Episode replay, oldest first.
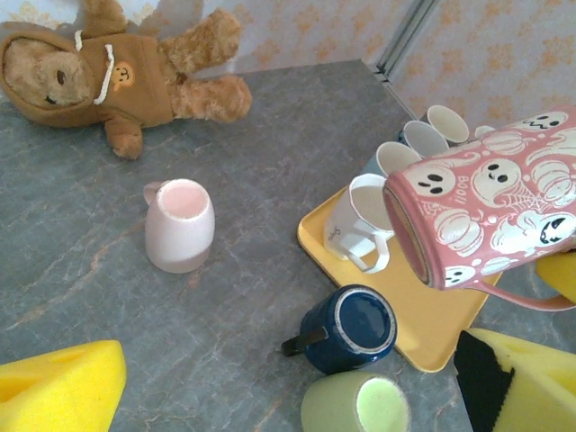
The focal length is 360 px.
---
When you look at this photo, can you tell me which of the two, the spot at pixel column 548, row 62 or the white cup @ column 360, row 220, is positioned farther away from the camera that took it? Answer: The spot at pixel column 548, row 62, it's more distant.
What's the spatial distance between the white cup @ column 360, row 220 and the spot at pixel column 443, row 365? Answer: Estimated: 9 inches.
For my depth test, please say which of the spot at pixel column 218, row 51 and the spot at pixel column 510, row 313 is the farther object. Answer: The spot at pixel column 510, row 313 is further.
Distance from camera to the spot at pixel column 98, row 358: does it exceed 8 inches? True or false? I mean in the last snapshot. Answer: False.
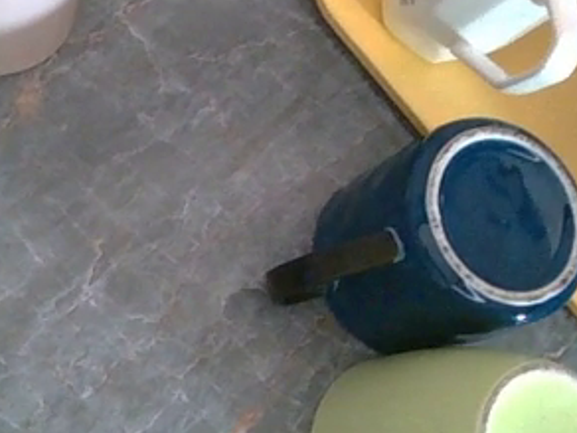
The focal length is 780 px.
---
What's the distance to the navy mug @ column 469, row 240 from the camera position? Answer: Around 12 inches.
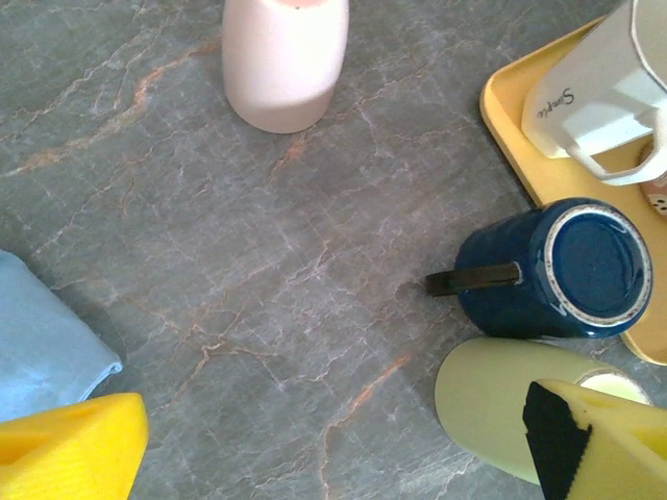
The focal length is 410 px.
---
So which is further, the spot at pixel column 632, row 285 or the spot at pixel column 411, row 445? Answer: The spot at pixel column 411, row 445 sits farther back.
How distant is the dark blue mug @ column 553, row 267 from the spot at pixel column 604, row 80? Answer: roughly 5 inches
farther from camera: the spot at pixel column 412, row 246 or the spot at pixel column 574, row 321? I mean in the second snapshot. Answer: It's the spot at pixel column 574, row 321.
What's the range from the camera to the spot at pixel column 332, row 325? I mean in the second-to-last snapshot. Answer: It's 14 inches away.
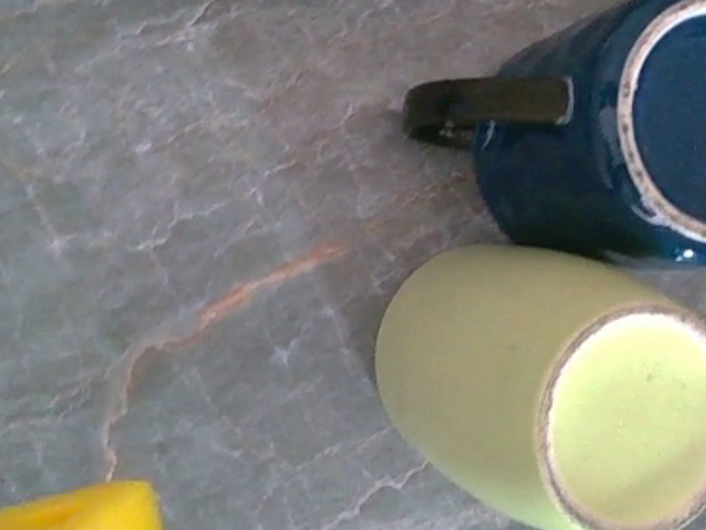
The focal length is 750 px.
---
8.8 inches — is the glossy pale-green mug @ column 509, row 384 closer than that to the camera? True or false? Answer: True.
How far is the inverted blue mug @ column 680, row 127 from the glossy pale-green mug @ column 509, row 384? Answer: My estimate is 3 inches.
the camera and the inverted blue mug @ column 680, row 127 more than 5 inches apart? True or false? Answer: True.
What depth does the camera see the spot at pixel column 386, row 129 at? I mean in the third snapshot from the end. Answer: I'd say 16 inches.
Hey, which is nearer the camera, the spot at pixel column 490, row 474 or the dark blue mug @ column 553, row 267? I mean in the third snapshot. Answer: It's the dark blue mug @ column 553, row 267.
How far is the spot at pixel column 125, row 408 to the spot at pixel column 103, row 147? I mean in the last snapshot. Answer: About 3 inches apart.
